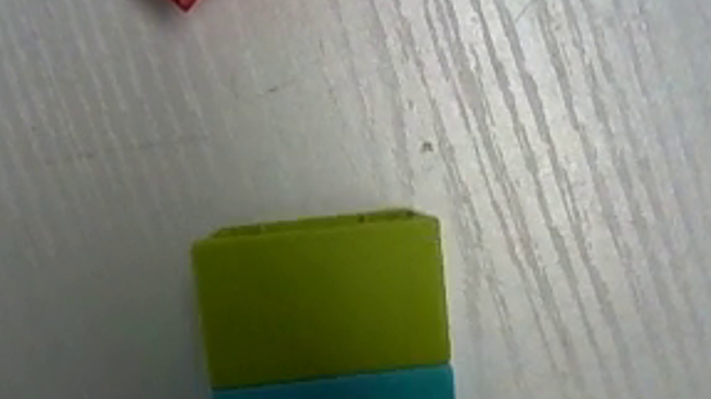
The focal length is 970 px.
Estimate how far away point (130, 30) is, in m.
0.15
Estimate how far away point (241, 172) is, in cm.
15.1
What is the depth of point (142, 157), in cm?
14.9
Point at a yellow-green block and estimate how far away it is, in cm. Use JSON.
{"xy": [335, 296], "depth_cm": 12.2}
